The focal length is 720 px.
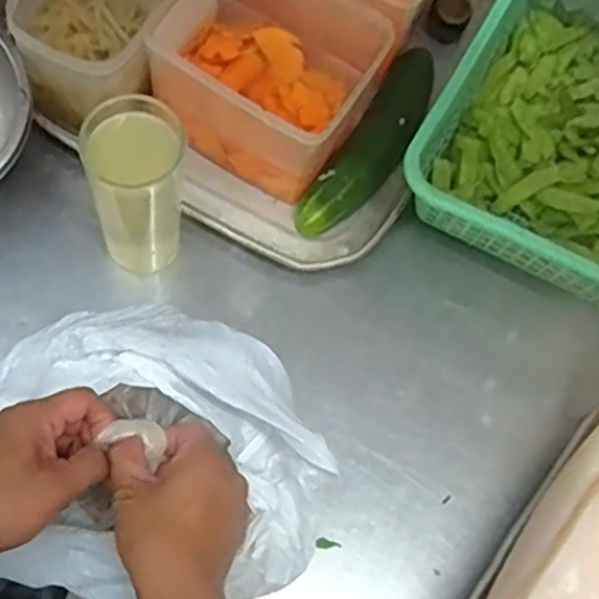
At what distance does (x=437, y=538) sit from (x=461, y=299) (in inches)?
8.06

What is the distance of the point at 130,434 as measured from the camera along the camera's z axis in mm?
456

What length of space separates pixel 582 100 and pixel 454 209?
0.18 metres

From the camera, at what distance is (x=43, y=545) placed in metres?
0.47

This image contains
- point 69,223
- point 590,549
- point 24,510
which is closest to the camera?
point 24,510

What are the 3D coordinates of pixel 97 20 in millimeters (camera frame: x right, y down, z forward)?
(-166, -224, 613)

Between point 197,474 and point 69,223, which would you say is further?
point 69,223

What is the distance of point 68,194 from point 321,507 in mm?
342

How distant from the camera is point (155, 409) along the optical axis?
1.618 ft

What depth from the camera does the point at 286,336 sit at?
613mm

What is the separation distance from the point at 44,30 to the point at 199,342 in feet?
0.96

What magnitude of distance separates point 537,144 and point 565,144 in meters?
0.02

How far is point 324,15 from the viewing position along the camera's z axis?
2.070ft

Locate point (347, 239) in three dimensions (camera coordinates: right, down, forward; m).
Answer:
(0.038, -0.047, 0.637)

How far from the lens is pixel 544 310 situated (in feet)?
2.16

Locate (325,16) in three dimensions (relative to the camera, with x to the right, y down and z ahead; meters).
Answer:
(0.017, -0.222, 0.632)

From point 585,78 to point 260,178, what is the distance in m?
0.30

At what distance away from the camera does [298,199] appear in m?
0.64

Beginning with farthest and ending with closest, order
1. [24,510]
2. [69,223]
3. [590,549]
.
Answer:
1. [69,223]
2. [590,549]
3. [24,510]

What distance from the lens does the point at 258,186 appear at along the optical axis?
0.64 meters

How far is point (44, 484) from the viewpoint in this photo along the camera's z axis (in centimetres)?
40.1

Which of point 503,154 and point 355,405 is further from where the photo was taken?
point 503,154

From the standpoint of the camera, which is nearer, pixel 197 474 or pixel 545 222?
pixel 197 474
